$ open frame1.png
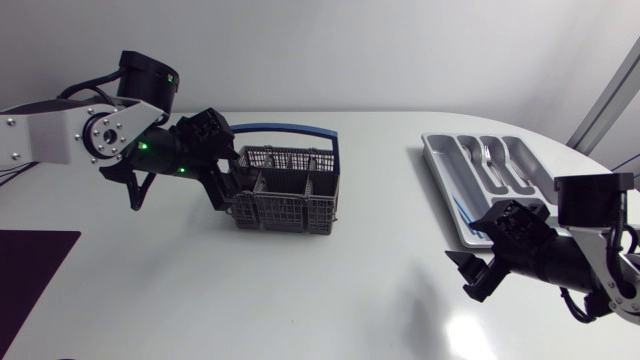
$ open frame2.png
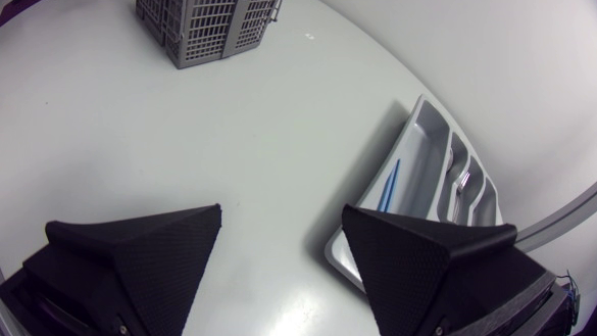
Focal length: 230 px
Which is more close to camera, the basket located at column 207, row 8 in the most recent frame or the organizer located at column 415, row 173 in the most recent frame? Should be the basket.
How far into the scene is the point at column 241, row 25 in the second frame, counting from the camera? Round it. It's roughly 25 cm from the lens.
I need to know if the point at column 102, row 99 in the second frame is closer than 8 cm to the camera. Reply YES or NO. NO
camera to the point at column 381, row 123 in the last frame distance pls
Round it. Looks like 37 cm.
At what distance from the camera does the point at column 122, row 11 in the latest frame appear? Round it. About 25 cm from the camera.
